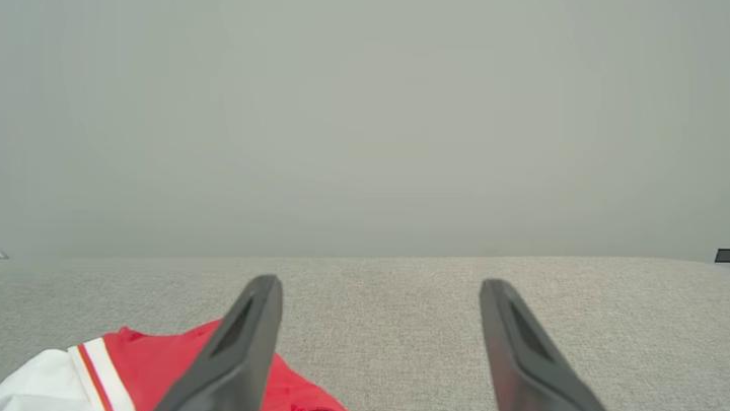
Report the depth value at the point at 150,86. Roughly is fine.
27 inches.
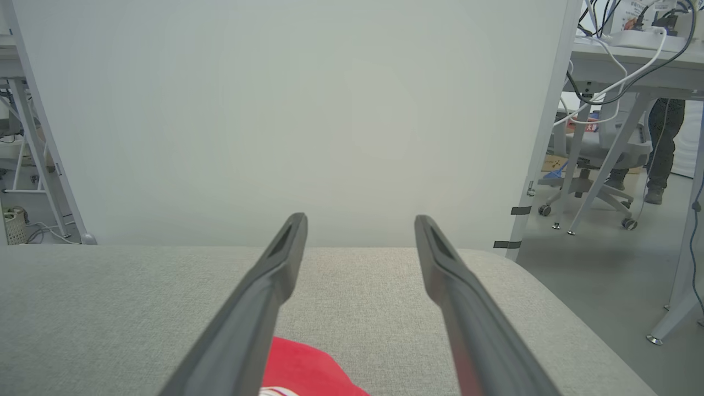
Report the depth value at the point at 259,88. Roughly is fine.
22 inches.
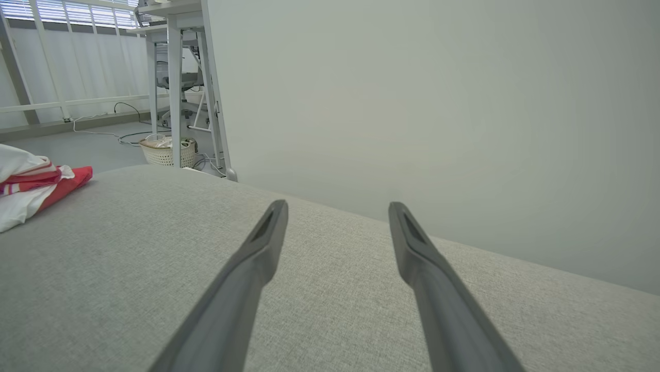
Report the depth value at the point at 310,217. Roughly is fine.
13 inches.
